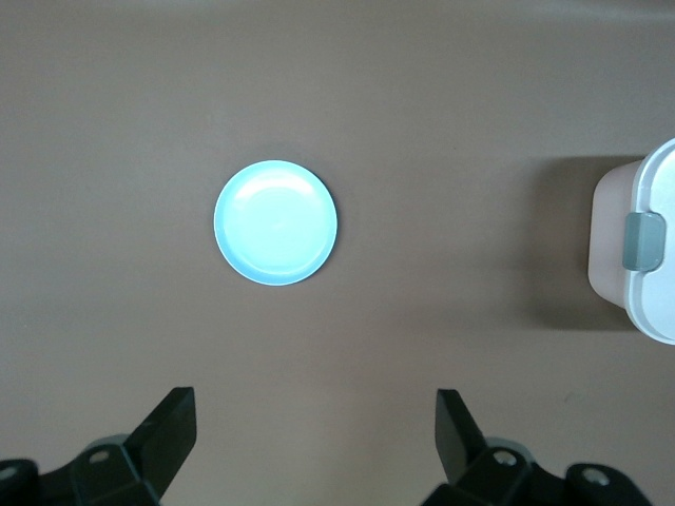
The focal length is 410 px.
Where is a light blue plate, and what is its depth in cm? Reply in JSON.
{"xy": [275, 218], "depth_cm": 61.9}
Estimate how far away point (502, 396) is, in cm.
63.7
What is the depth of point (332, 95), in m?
0.597
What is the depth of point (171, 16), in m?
0.596
